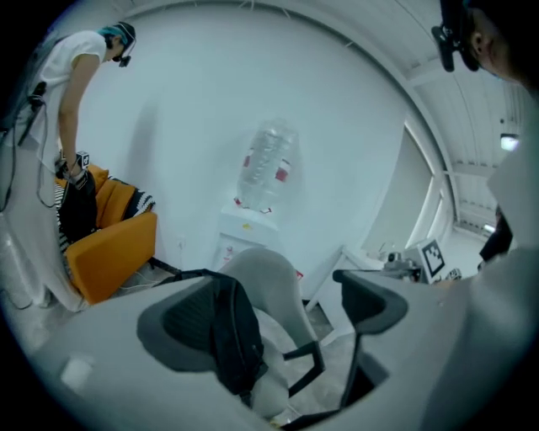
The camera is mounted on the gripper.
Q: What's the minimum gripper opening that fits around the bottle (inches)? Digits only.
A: 8.9
